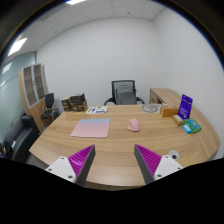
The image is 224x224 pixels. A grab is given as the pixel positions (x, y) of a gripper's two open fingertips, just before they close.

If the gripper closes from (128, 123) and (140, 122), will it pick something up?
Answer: Yes

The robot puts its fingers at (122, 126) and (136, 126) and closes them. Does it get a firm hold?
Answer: No

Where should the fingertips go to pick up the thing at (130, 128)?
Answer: [[127, 126], [140, 126]]

